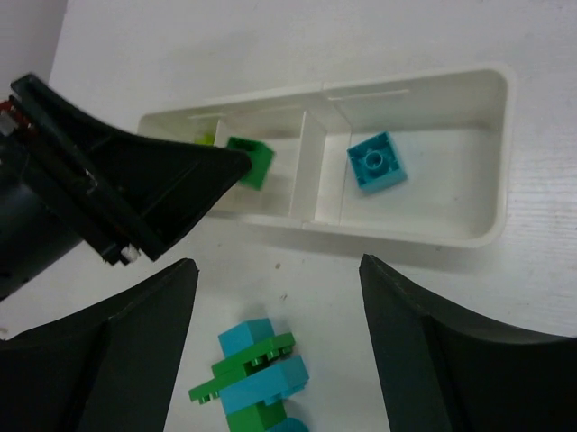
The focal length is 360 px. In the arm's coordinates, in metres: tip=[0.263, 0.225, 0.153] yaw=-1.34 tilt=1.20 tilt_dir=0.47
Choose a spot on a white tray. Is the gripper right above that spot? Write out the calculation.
White tray: at (445, 117)
Going straight down, the gripper lands at: (378, 283)
Gap right in the picture ≈ 0.060 m
Gap up in the picture ≈ 0.106 m
Picture right, in the arm's axes = (cos(yaw), sin(yaw)) = (cos(-1.34), sin(-1.34)) = (0.229, -0.973)
Picture up, in the arm's axes = (-sin(yaw), cos(yaw)) = (0.973, 0.229)
Move = gap right × picture right + gap up × picture up = 0.060 × (0.229, -0.973) + 0.106 × (0.973, 0.229) = (0.117, -0.034) m
Goal = tip + move = (0.263, 0.225) + (0.117, -0.034) = (0.380, 0.191) m
Distance to move = √(0.117² + (-0.034)²) = 0.122 m
Lined up (within 0.02 m)? 0.122 ≥ 0.02, so no
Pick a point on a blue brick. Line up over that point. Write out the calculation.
Blue brick: at (375, 161)
Going straight down, the gripper lands at: (378, 283)
Gap right in the picture ≈ 0.010 m
Gap up in the picture ≈ 0.084 m
Picture right, in the arm's axes = (cos(yaw), sin(yaw)) = (cos(-1.34), sin(-1.34)) = (0.229, -0.973)
Picture up, in the arm's axes = (-sin(yaw), cos(yaw)) = (0.973, 0.229)
Move = gap right × picture right + gap up × picture up = 0.010 × (0.229, -0.973) + 0.084 × (0.973, 0.229) = (0.084, 0.010) m
Goal = tip + move = (0.263, 0.225) + (0.084, 0.010) = (0.347, 0.235) m
Distance to move = √(0.084² + 0.010²) = 0.085 m
Lined up to begin with (within 0.02 m)? 0.085 ≥ 0.02, so no
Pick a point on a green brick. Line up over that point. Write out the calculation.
Green brick: at (259, 418)
Going straight down, the gripper lands at: (378, 283)
Gap right in the picture ≈ -0.087 m
Gap up in the picture ≈ -0.094 m
Picture right, in the arm's axes = (cos(yaw), sin(yaw)) = (cos(-1.34), sin(-1.34)) = (0.229, -0.973)
Picture up, in the arm's axes = (-sin(yaw), cos(yaw)) = (0.973, 0.229)
Move = gap right × picture right + gap up × picture up = -0.087 × (0.229, -0.973) + (-0.094) × (0.973, 0.229) = (-0.111, 0.063) m
Goal = tip + move = (0.263, 0.225) + (-0.111, 0.063) = (0.152, 0.288) m
Distance to move = √((-0.111)² + 0.063²) = 0.128 m
Lined up to begin with (within 0.02 m)? 0.128 ≥ 0.02, so no
